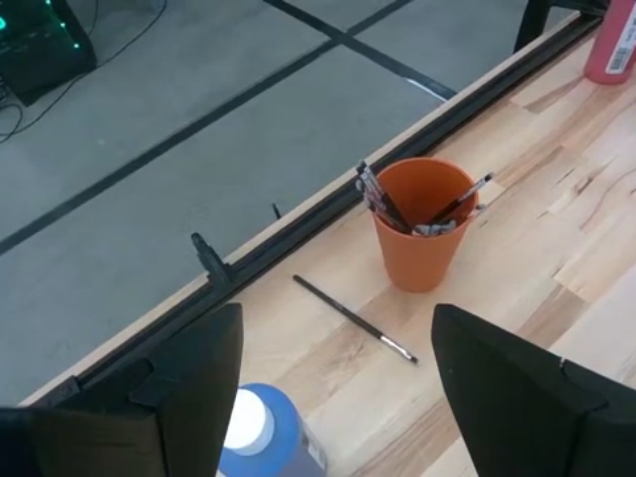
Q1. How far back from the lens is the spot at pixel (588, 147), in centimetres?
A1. From the viewpoint of this photo, the spot at pixel (588, 147) is 47 cm away.

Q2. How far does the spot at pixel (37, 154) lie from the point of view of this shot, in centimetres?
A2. The camera is separated from the spot at pixel (37, 154) by 205 cm.

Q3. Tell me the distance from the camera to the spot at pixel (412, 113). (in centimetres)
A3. The distance between the lens and the spot at pixel (412, 113) is 184 cm.

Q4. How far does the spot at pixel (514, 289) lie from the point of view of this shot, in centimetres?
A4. The distance between the camera and the spot at pixel (514, 289) comes out to 39 cm.

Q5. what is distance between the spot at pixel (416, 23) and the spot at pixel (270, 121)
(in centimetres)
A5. The segment joining the spot at pixel (416, 23) and the spot at pixel (270, 121) has a length of 97 cm.

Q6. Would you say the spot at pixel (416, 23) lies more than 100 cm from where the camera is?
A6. Yep

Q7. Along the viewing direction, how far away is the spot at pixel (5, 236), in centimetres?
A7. From the viewpoint of this photo, the spot at pixel (5, 236) is 176 cm away.

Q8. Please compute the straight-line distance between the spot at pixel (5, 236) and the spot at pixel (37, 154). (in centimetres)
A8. Going straight from the spot at pixel (5, 236) to the spot at pixel (37, 154) covers 50 cm.

